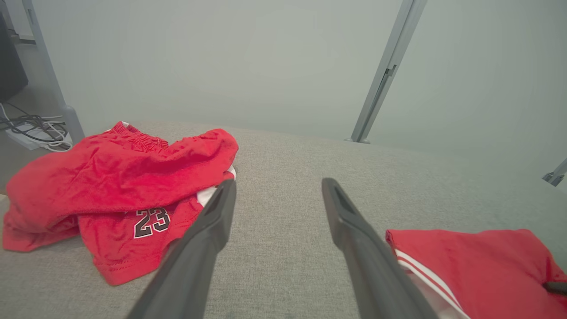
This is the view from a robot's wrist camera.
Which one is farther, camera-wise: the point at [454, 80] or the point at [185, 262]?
point at [454, 80]

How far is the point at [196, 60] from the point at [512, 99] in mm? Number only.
1087

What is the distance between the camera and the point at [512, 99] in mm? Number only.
752

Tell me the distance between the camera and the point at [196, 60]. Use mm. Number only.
640

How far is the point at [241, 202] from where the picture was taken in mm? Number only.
273

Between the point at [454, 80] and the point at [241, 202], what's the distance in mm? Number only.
829

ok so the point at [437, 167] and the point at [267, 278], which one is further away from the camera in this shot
point at [437, 167]

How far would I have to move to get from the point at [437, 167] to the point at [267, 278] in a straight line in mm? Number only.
419

